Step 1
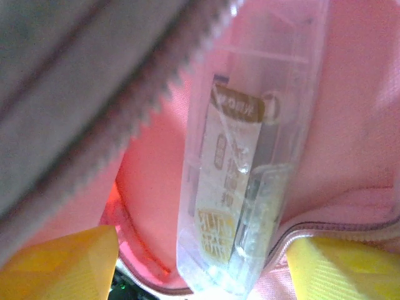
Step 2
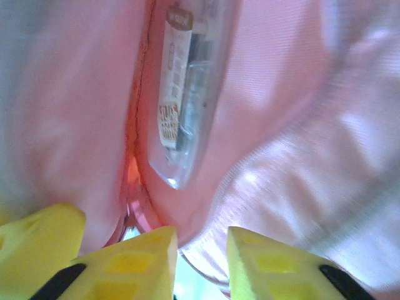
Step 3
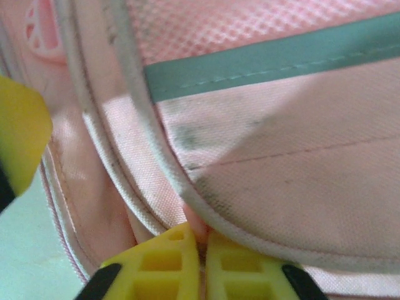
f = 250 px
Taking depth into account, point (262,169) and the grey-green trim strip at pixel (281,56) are 0.033 meters apart.
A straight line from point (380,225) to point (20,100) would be 0.111 meters long.
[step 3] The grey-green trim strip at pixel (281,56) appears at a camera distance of 0.067 meters.
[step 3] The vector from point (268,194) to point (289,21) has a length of 0.049 meters.
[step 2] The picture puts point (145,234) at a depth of 0.083 meters.
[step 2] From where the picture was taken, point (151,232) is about 0.085 meters away.
